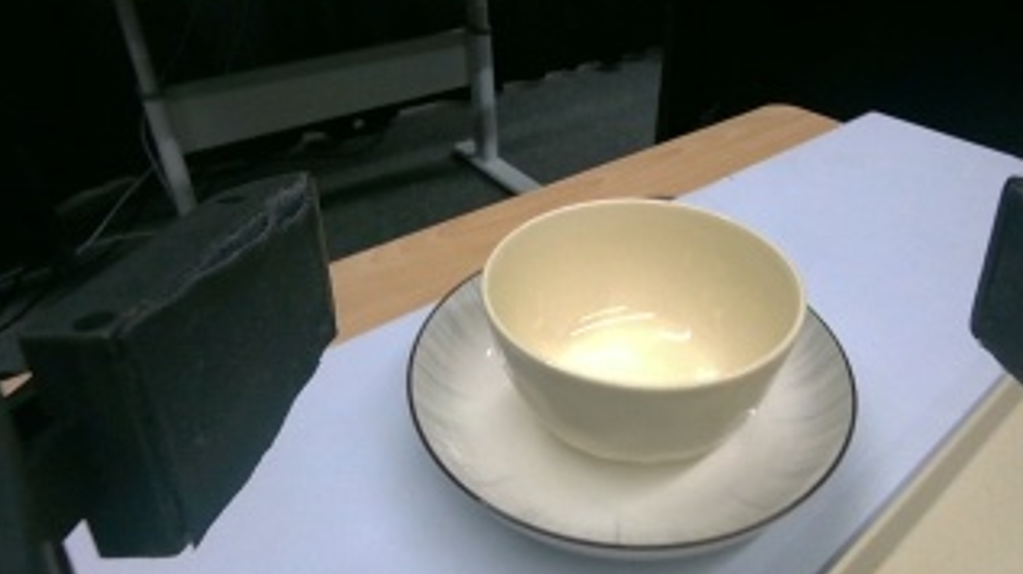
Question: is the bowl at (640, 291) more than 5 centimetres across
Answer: Yes

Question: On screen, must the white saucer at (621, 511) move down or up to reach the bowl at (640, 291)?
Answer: Up

